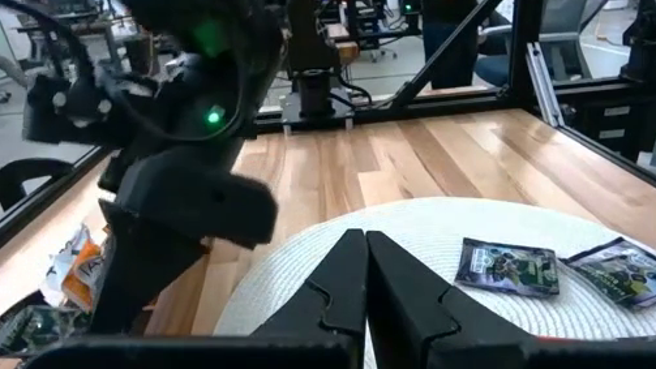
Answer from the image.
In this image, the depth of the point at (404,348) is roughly 6.8 centimeters.
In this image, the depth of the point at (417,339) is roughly 6.2 centimeters.
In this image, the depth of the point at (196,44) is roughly 21.2 centimeters.
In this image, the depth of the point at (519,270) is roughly 34.4 centimeters.
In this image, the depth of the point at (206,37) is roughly 20.7 centimeters.
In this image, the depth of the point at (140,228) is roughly 22.3 centimeters.
